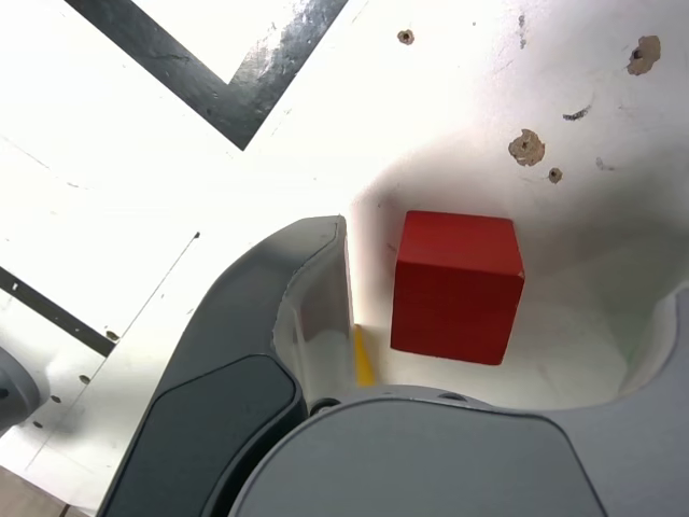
Query: ok so the red cube near (457, 285) and the spot at pixel (47, 17), which one is further away from the camera in this shot
Result: the spot at pixel (47, 17)
Query: Tell me whether the spot at pixel (270, 147) is closer to the camera than the spot at pixel (141, 400).
Result: yes
Query: Tell me the distance between the camera and the spot at pixel (375, 88). Say it as you would aloud.
Result: six inches
Query: Now find how far the spot at pixel (141, 400) is from the red cube near (457, 285). Say it as you would aloud.
Result: ten inches
Query: Tell me which of the spot at pixel (640, 326) and the spot at pixel (491, 323) is more distant from the lens.
Result: the spot at pixel (640, 326)
